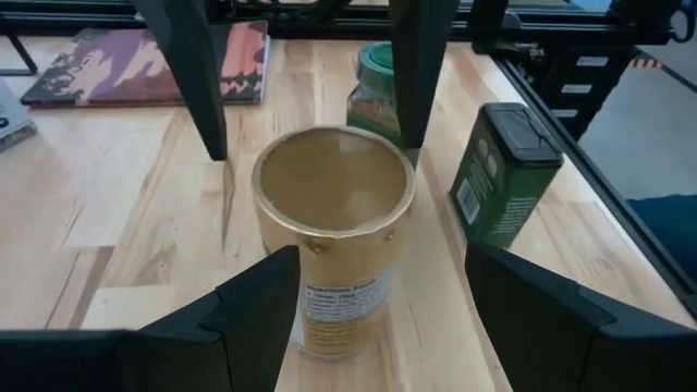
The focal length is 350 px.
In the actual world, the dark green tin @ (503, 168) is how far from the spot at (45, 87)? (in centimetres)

41 cm

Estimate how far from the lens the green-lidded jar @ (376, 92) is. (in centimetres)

20 cm

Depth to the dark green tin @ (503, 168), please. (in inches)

8 in

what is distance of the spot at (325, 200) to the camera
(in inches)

5 in

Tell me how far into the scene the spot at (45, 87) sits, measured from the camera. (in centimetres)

33 cm

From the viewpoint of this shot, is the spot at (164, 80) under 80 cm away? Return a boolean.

true

